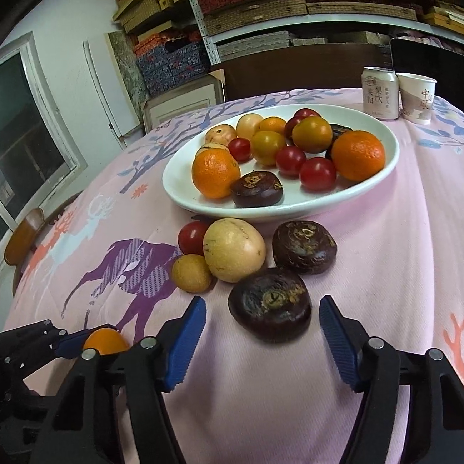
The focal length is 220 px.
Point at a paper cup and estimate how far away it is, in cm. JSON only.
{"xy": [418, 89], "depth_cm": 21.2}
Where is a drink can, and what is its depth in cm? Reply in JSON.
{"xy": [380, 83], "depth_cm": 23.6}
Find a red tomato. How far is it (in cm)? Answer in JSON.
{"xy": [318, 174], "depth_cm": 16.7}
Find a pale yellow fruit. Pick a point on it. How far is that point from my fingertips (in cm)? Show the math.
Where the fingertips would meet: pixel (265, 304), depth ≈ 12.9 cm
Pale yellow fruit: pixel (233, 247), depth ≈ 12.7 cm
Ahead = object depth - fingertip depth = 12.7 - 12.9 = -0.2 cm
Right of the fingertips ≈ -1.8 cm
Down from the fingertips ≈ -3.4 cm
Distance = √(ahead² + right² + down²) = √((-0.2)² + (-1.8)² + (-3.4)²) = 3.9 cm
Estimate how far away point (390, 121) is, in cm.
27.4
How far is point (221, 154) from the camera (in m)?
0.179
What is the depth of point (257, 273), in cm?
12.7
